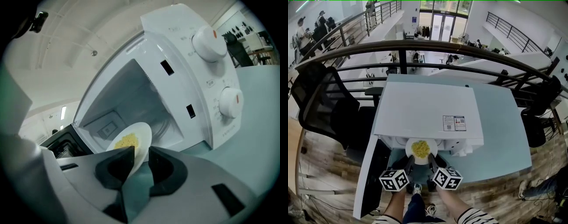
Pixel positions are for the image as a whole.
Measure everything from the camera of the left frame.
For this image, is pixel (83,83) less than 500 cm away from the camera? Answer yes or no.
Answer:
yes
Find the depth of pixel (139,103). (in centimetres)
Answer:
roughly 38.9 cm
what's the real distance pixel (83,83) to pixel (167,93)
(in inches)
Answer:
roughly 124.3 in
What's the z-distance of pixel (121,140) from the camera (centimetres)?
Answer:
roughly 15.9 cm
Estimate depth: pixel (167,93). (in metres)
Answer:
roughly 0.096 m
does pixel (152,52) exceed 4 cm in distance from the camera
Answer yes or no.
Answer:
yes
